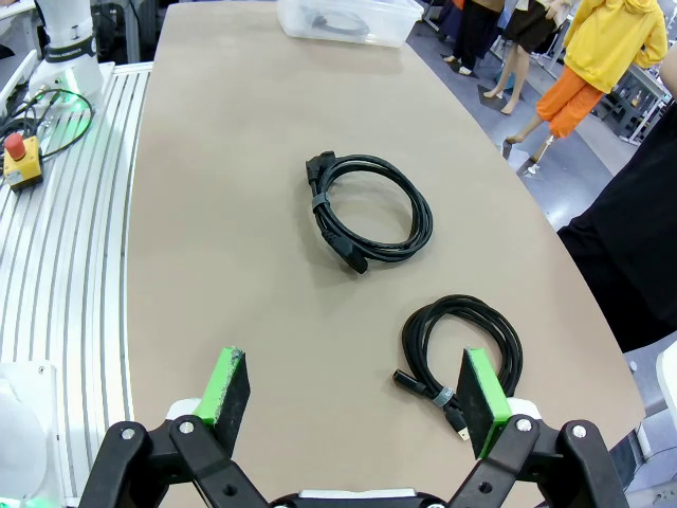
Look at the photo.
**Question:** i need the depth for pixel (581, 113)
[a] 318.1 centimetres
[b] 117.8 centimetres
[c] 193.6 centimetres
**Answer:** c

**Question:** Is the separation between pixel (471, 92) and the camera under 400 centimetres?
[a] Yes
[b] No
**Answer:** a

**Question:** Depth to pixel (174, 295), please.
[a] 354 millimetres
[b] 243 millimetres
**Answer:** a

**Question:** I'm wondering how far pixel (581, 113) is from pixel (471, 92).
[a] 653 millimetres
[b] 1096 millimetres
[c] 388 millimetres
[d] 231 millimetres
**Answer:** b

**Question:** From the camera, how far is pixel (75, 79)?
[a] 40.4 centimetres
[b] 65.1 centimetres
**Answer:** b

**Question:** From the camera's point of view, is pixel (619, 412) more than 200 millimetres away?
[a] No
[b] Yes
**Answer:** b

